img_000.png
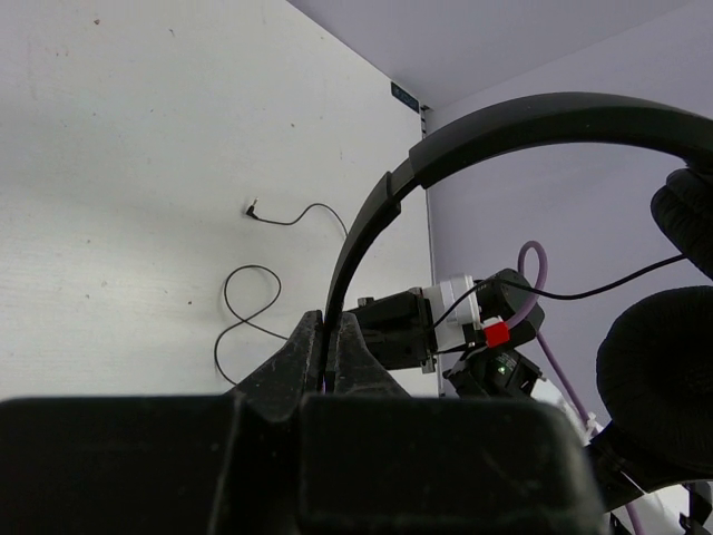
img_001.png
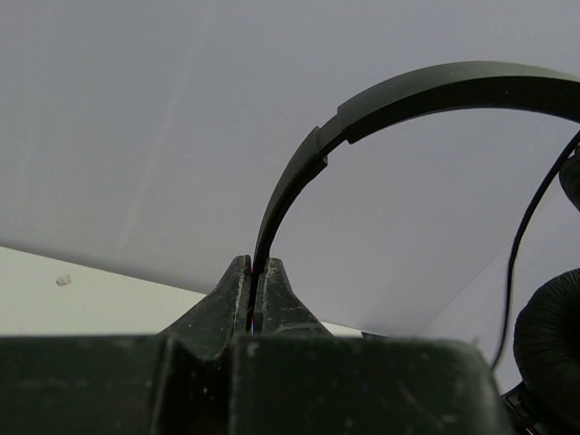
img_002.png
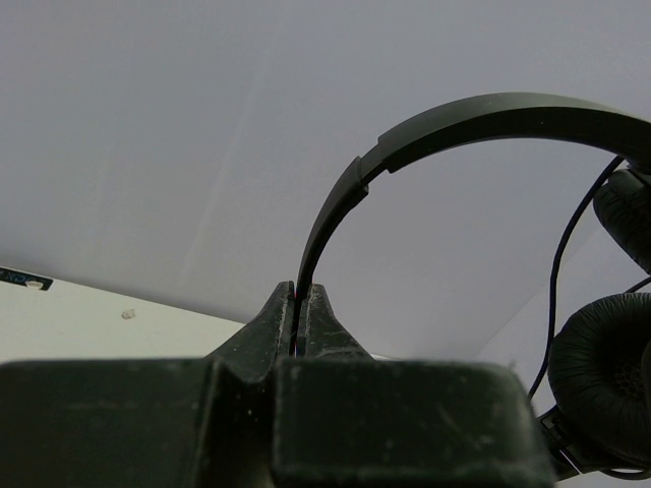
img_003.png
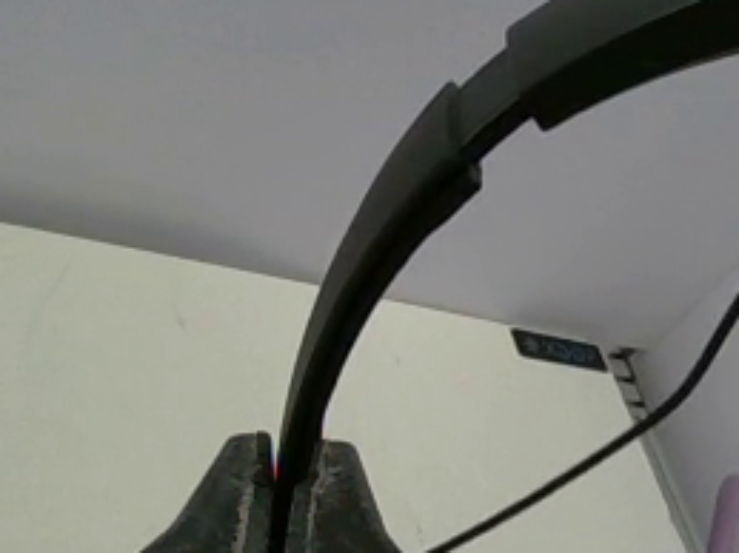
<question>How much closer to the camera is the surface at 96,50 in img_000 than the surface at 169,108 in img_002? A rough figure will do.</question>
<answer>0.18 meters.</answer>
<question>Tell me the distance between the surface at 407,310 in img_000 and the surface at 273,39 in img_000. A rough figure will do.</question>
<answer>About 0.52 meters.</answer>
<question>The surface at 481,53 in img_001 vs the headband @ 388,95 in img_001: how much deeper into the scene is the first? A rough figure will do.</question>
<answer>About 0.60 meters.</answer>
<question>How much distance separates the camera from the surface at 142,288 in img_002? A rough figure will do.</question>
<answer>About 0.85 meters.</answer>
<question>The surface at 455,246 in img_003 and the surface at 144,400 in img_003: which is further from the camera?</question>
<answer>The surface at 455,246 in img_003.</answer>
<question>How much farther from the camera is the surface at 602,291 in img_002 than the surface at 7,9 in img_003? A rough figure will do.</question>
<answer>0.16 meters.</answer>
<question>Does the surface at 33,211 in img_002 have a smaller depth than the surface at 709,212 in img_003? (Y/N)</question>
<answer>Y.</answer>
